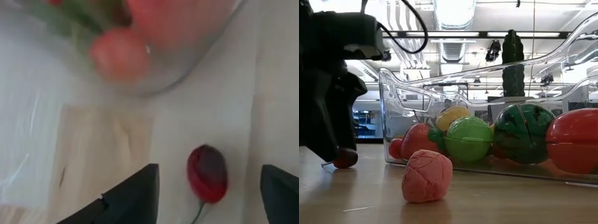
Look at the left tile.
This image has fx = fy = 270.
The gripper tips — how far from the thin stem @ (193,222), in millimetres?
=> The thin stem @ (193,222) is located 26 mm from the end effector's fingertips.
